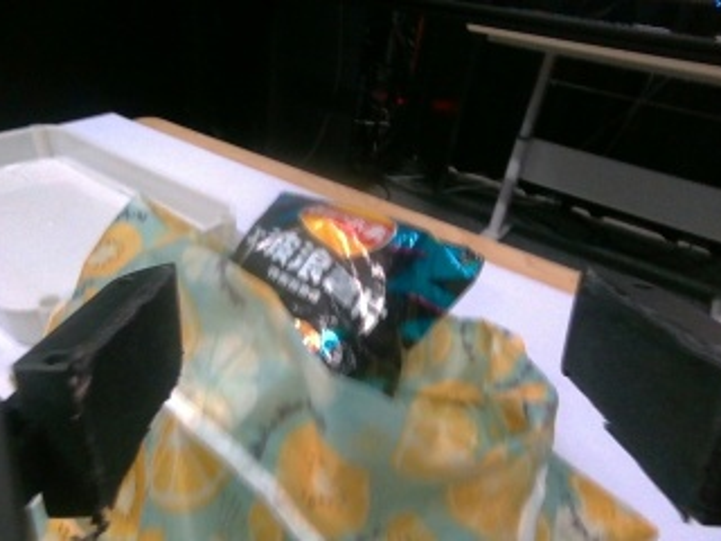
depth from camera for the chip bag located at 350,278
[A] 188mm
[B] 291mm
B
Compute the depth of pixel 670,427 in camera coordinates.
[A] 24mm
[B] 43mm
[C] 76mm
[D] 13mm
C
I'd like the distance from the camera to pixel 408,451.
[A] 116mm
[B] 407mm
[C] 268mm
[D] 176mm
D
From the camera's point of view, is pixel 239,143 more than 900mm away?
[A] Yes
[B] No
A
Along the viewing direction, how far away is pixel 600,226?
[A] 7598mm
[B] 2095mm
[C] 3990mm
B
What's the camera's distance to pixel 170,66?
[A] 167mm
[B] 722mm
[C] 348mm
[D] 1499mm
D
Camera distance of pixel 170,107?
[A] 1567mm
[B] 561mm
[C] 937mm
A
